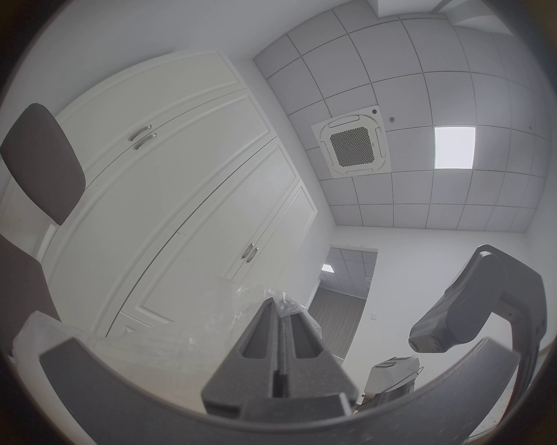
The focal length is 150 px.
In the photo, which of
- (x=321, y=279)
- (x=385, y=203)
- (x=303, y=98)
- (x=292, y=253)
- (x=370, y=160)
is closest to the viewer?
(x=292, y=253)

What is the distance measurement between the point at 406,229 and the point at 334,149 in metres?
1.934

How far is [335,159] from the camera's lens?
2.020 metres

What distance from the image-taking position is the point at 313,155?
220.3 cm

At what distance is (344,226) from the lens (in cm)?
309.0

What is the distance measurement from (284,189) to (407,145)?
1639 millimetres

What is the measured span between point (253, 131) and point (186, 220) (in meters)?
0.656

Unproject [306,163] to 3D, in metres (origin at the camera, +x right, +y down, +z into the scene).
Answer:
(0.449, -0.949, 2.280)

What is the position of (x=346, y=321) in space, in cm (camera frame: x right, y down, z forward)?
(288.3, 418.1, 534.0)

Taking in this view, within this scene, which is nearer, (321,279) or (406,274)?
(406,274)

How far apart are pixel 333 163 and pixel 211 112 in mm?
1905

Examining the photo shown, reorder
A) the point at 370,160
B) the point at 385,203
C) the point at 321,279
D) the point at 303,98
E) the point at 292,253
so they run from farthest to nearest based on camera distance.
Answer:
the point at 321,279
the point at 385,203
the point at 370,160
the point at 303,98
the point at 292,253

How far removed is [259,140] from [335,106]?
4.287 ft

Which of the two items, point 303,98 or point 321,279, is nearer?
point 303,98

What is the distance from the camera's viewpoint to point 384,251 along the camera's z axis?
2.234m

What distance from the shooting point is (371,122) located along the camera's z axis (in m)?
1.344

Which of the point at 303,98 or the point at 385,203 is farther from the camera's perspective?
the point at 385,203

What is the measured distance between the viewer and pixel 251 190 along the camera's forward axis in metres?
0.865

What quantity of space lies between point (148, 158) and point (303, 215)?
43.57 inches

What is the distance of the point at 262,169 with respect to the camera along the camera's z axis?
0.915 meters

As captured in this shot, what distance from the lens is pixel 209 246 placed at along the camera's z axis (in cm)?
69.4

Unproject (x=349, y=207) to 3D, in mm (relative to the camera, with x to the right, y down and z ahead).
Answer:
(1325, -300, 2637)

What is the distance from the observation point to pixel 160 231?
0.529m
